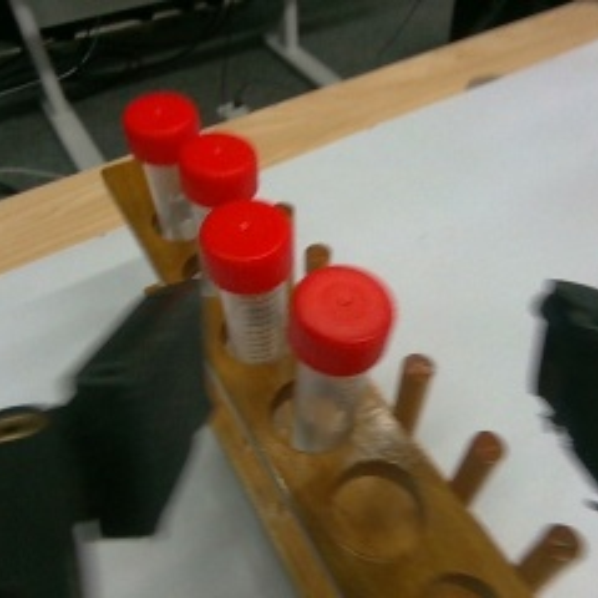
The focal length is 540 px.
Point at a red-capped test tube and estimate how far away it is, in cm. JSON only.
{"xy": [340, 300], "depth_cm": 10.4}
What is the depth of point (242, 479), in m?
0.204
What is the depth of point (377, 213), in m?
0.328
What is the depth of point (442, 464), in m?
0.223
